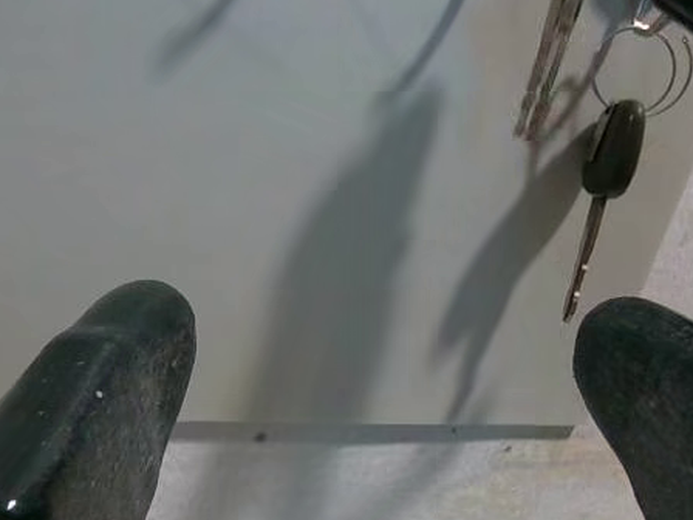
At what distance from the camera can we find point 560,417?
27.8 centimetres

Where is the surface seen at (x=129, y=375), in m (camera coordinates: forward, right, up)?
(0.072, -0.025, -0.013)

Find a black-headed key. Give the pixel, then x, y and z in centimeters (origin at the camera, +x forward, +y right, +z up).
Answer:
[611, 150], at (20.7, 8.7, 3.6)

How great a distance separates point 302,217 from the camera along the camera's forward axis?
198mm

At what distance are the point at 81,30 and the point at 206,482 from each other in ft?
0.505

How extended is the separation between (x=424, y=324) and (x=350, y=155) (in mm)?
71

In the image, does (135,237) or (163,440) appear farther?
(135,237)

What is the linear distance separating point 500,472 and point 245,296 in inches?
6.01

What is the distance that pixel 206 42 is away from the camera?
0.170 meters

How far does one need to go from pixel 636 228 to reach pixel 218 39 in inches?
6.95

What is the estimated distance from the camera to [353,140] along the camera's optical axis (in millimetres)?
194

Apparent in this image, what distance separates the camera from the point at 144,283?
0.319 feet

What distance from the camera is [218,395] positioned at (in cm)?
21.1

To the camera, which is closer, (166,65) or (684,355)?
(684,355)

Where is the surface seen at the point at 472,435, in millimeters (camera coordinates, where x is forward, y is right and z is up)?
(263, 53, -74)

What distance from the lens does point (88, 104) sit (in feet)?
0.539

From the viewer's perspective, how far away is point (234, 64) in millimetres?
174
